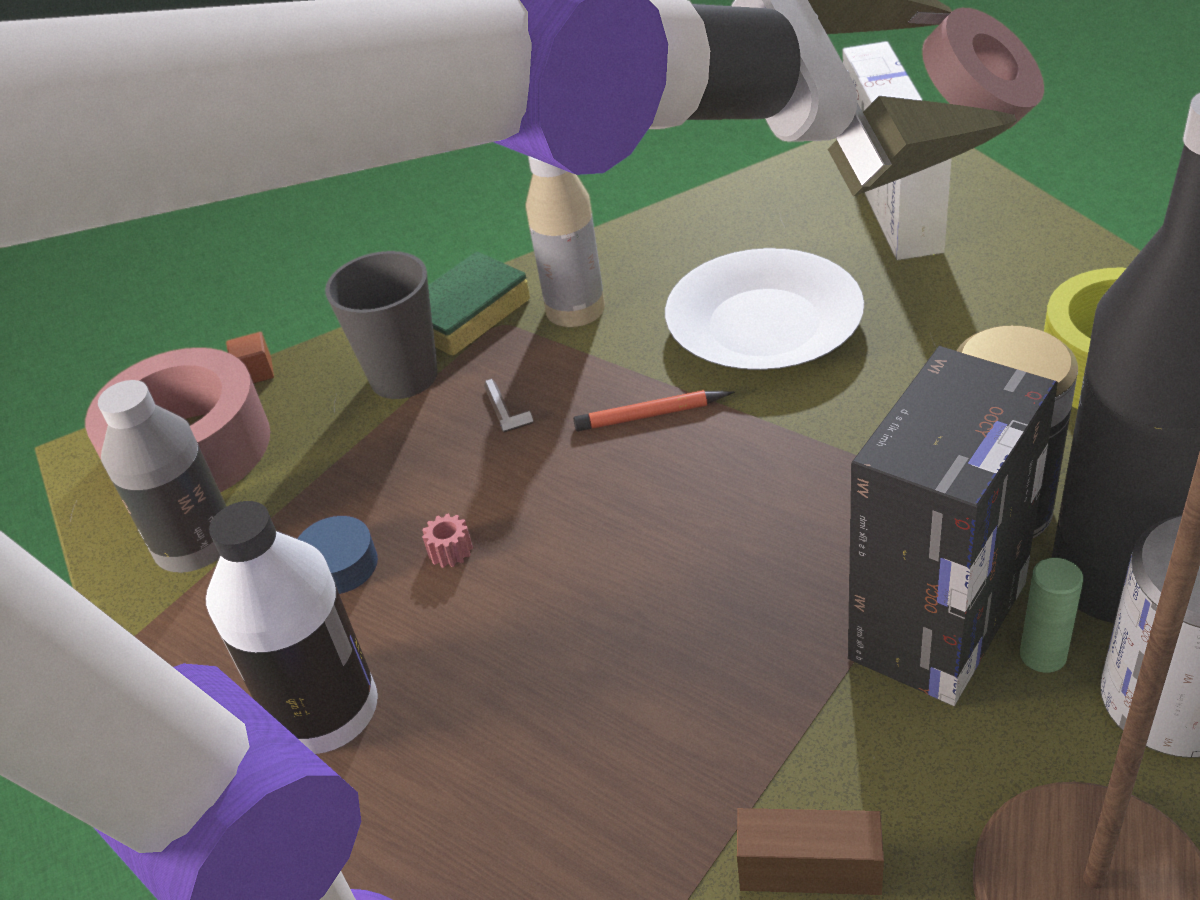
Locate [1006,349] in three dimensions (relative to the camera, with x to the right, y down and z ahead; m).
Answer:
(0.227, -0.056, 0.715)

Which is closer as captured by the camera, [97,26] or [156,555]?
[97,26]

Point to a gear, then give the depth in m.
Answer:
[447, 540], 0.803 m

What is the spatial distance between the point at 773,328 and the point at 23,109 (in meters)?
0.68

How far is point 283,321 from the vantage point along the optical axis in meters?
2.67

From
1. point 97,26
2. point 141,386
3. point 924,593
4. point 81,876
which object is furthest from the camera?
point 81,876

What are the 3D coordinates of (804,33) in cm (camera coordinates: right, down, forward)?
(9.5, -19.3, 59.2)

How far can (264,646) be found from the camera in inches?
25.78

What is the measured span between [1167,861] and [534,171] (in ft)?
1.92

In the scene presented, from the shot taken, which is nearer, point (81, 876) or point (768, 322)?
point (768, 322)

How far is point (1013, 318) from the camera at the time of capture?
925 mm

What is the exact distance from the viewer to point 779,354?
3.018ft

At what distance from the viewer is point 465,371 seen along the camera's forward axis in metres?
0.96

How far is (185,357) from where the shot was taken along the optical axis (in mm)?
931

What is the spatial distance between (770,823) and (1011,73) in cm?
41.7

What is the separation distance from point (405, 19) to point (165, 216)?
9.246 feet

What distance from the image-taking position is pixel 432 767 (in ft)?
2.31

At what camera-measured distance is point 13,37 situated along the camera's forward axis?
32.5 cm
